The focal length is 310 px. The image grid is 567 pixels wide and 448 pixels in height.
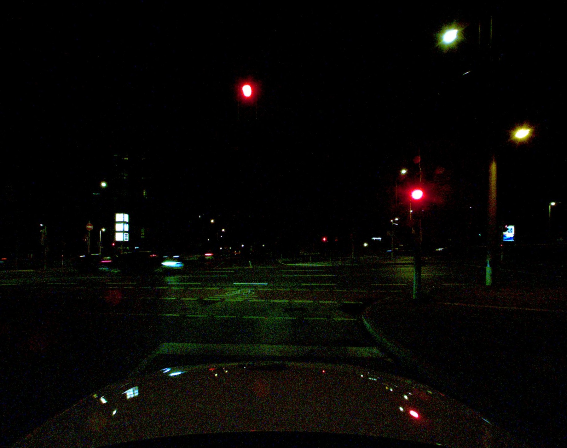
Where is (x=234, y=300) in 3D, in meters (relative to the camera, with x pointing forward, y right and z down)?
(8.88, -1.47, 2.26)

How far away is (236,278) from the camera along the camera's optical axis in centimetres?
1554

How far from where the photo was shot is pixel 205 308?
7.70 m

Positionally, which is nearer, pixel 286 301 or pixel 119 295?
pixel 286 301

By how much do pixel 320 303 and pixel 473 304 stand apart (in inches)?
151

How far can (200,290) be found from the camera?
35.9 feet

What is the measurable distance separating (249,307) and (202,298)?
212 centimetres

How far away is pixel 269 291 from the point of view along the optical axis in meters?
10.8

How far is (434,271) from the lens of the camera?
1816cm

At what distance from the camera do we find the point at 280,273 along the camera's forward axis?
715 inches

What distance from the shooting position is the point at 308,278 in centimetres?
1537

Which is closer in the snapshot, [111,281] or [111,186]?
[111,281]

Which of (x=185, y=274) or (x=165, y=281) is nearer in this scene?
(x=165, y=281)

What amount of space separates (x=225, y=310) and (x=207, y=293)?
2.96 m

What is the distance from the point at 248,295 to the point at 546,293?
871 centimetres

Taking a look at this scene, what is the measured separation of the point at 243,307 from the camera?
7755 millimetres

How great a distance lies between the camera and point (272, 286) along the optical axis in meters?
12.4

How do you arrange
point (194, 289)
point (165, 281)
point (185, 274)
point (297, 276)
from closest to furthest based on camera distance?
point (194, 289) < point (165, 281) < point (297, 276) < point (185, 274)

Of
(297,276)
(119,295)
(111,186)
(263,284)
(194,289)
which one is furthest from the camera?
(111,186)

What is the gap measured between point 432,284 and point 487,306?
575 cm

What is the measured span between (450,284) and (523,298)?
16.3ft

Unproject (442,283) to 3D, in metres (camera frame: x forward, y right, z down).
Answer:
(13.57, 6.74, 2.55)

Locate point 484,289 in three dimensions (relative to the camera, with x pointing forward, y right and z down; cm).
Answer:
(1076, 669, 219)
